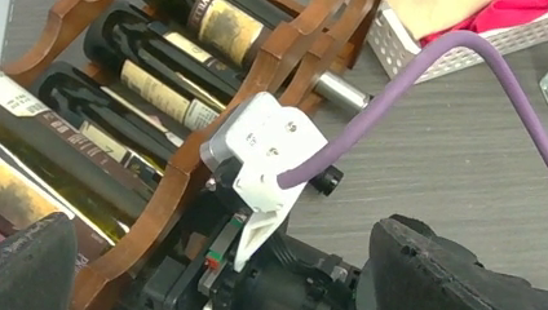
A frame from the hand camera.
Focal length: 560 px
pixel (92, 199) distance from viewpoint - 33 centimetres
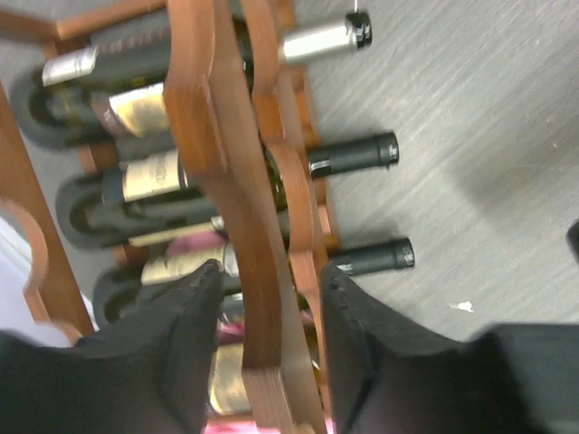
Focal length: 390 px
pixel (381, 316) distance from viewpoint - 9 centimetres
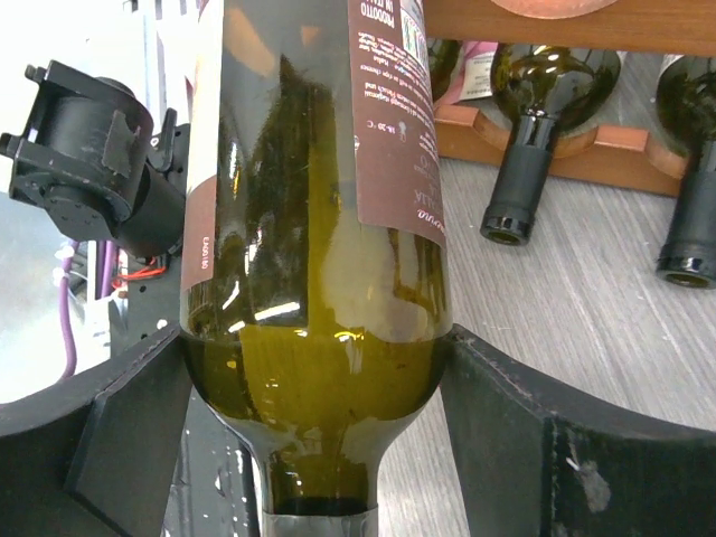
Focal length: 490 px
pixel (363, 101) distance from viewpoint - 12 centimetres
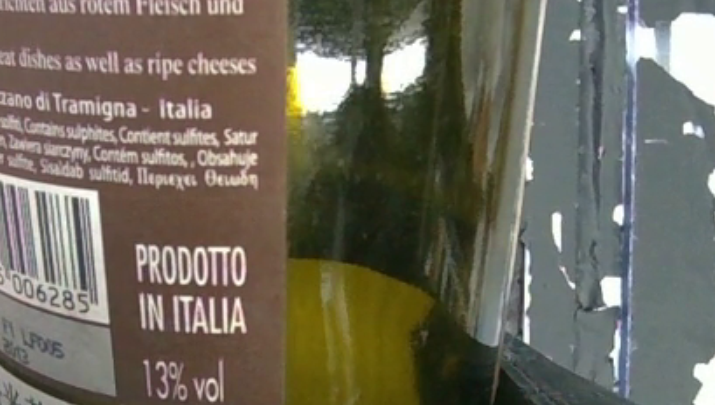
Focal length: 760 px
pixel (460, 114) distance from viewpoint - 8 centimetres
